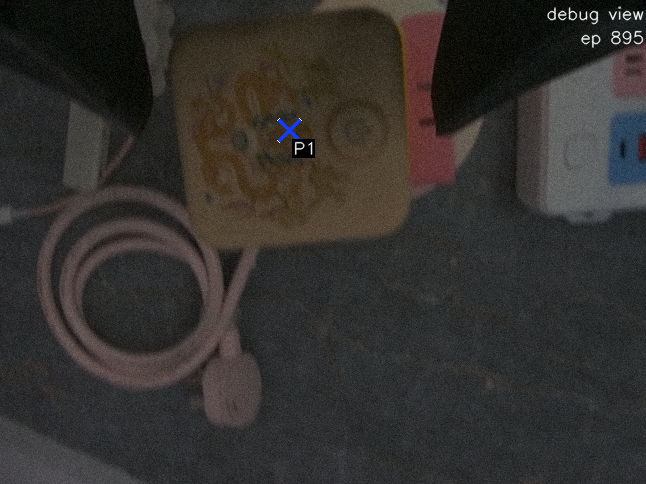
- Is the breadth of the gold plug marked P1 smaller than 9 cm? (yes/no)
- yes
